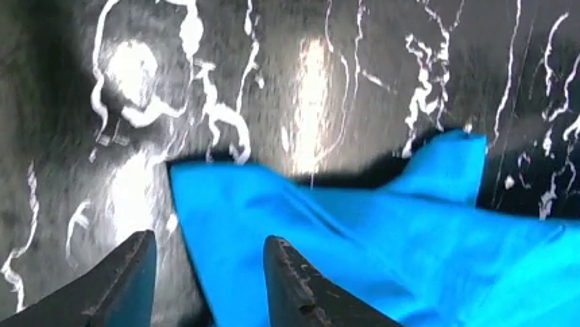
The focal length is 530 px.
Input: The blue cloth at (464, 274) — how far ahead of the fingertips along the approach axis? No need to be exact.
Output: 4 centimeters
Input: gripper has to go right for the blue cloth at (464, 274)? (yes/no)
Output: yes
